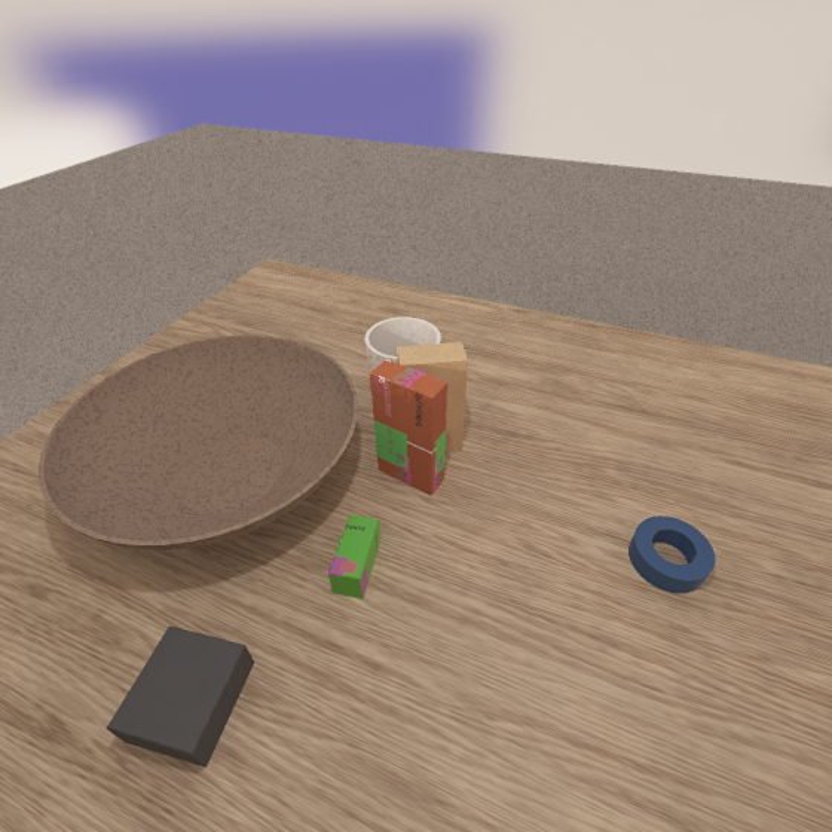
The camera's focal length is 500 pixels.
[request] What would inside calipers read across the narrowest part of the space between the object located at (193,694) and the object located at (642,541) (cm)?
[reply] 29.4cm
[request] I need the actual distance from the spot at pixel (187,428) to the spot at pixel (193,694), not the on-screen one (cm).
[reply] 26.6cm
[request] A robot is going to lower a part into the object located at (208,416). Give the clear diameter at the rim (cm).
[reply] 24.7cm
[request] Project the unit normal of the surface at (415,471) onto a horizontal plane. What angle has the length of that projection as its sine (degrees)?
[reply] 90°
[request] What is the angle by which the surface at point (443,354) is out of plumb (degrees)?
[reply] 88°
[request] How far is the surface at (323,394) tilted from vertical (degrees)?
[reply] 45°
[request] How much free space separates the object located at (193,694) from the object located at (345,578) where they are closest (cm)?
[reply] 7.0cm
